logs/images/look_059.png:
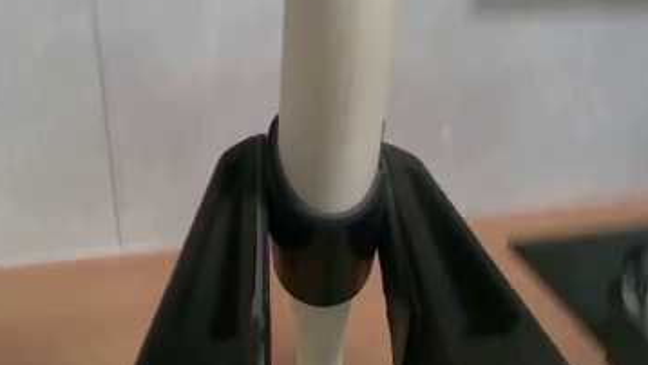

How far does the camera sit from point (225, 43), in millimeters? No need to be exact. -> Point (225, 43) sits about 625 mm away.
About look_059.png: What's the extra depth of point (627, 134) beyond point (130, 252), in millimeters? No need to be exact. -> It's 169 mm farther away.
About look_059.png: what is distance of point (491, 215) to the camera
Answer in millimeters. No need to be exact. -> That's 880 mm.
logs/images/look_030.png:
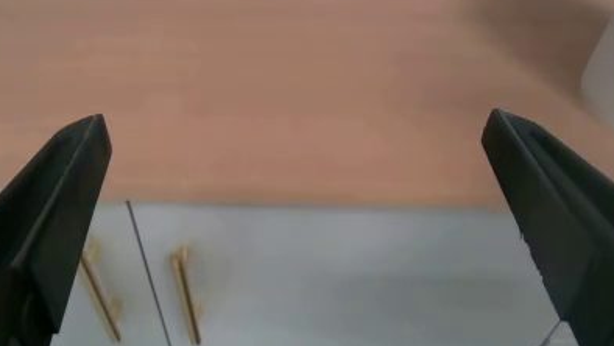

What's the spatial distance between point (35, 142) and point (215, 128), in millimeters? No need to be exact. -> Best guess: 143 mm.
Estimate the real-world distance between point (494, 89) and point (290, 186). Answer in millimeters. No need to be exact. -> Roughly 209 mm in a straight line.
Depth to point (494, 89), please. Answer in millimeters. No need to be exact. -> Roughly 445 mm.
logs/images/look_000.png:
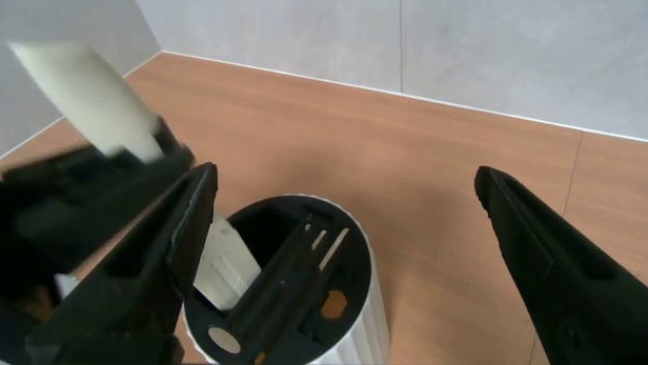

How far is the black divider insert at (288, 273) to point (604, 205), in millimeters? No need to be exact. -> Close to 448 mm.
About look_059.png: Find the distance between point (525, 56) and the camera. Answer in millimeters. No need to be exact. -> Somewhere near 755 mm.
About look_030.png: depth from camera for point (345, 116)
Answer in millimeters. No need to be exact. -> Depth: 413 mm.
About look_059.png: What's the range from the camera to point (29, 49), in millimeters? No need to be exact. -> Point (29, 49) sits about 565 mm away.
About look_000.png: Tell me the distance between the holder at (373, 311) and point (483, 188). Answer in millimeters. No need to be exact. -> roughly 174 mm
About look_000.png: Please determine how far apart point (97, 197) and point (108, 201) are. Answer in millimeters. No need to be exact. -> Roughly 5 mm in a straight line.
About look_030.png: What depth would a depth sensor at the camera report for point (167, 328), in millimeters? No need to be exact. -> Close to 534 mm.
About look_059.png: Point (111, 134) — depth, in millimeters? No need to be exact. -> 643 mm or so.
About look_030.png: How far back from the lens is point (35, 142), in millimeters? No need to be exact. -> It's roughly 378 mm from the lens.
